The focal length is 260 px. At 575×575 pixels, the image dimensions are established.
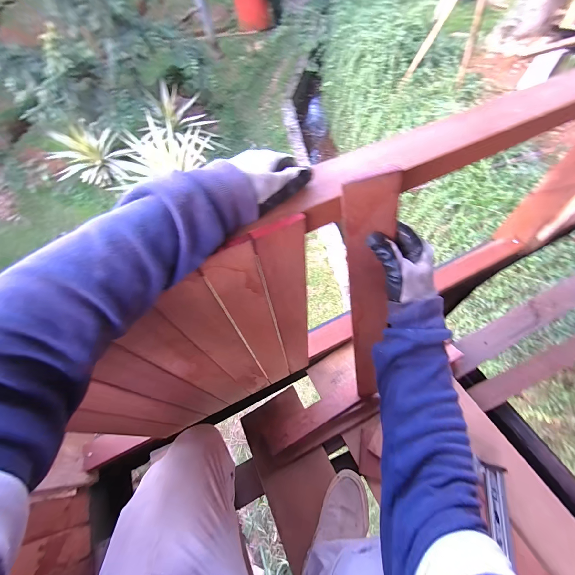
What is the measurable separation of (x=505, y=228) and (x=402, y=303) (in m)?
1.05

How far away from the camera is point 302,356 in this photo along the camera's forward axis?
734 millimetres

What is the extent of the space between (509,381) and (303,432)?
682 mm

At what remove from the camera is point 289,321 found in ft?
1.64

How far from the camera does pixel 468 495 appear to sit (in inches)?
10.67

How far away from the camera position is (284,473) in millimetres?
682

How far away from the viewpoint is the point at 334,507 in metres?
0.60

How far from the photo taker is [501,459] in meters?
0.68

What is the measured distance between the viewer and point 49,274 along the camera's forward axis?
189mm

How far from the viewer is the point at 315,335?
34.42 inches

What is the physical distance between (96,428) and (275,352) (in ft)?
1.19

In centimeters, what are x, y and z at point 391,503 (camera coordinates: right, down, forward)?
(11.9, 24.8, 29.5)

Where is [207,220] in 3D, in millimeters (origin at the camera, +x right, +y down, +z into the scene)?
(-75, -63, 240)

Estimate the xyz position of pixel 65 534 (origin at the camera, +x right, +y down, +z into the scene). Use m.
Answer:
(-0.509, 0.566, 0.589)

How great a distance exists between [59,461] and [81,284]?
0.77m

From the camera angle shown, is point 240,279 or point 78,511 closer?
point 240,279

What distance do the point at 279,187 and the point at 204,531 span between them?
55.2 cm

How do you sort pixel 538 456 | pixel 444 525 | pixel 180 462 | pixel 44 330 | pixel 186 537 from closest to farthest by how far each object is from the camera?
pixel 44 330 → pixel 444 525 → pixel 186 537 → pixel 180 462 → pixel 538 456

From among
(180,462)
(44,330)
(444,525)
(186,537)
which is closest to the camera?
(44,330)

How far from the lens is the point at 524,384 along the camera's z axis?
0.79 metres

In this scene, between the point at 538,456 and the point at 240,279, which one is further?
the point at 538,456

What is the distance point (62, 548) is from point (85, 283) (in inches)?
30.63

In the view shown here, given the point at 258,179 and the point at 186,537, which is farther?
the point at 186,537
